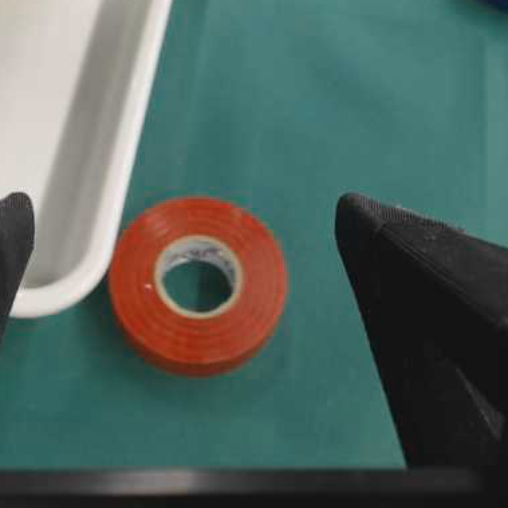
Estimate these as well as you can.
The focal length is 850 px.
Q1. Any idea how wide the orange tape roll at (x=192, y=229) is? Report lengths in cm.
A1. Edge to edge, the orange tape roll at (x=192, y=229) spans 7.3 cm.

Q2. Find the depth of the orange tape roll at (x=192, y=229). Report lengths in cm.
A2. The estimated depth of the orange tape roll at (x=192, y=229) from the camera is 36.4 cm.

